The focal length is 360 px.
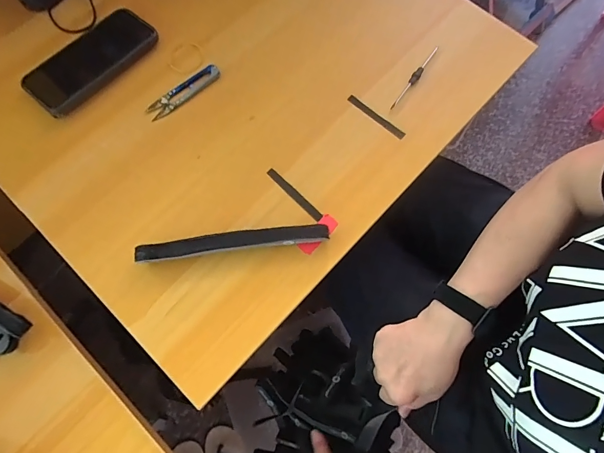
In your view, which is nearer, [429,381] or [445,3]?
[429,381]

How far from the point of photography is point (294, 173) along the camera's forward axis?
0.421 meters

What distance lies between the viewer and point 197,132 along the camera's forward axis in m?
0.442

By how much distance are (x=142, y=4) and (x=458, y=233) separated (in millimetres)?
528

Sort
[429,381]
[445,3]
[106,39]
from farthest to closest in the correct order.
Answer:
[106,39] → [445,3] → [429,381]

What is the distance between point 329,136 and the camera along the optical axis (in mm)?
442

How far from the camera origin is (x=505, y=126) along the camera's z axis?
103.5 cm

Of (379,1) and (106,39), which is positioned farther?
(106,39)

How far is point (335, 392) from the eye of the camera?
58.2cm

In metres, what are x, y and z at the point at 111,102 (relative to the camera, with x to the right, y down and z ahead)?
(-0.231, -0.152, 0.452)

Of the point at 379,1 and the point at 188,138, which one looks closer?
the point at 188,138

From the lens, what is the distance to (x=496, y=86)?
446 mm

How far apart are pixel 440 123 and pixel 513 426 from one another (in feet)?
1.082

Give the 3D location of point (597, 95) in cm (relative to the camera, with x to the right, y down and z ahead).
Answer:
(90.7, -40.2, 104.5)

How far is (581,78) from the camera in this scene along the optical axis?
1078mm

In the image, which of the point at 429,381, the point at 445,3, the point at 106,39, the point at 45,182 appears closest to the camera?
the point at 429,381

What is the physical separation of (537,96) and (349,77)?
91.7 centimetres

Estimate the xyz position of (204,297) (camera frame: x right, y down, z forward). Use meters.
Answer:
(-0.106, 0.078, 0.399)

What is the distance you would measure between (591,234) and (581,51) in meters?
1.205

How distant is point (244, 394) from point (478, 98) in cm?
70.5

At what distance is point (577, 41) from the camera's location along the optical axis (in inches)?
43.80

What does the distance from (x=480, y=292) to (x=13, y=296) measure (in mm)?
539

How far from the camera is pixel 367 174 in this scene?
1.384 feet
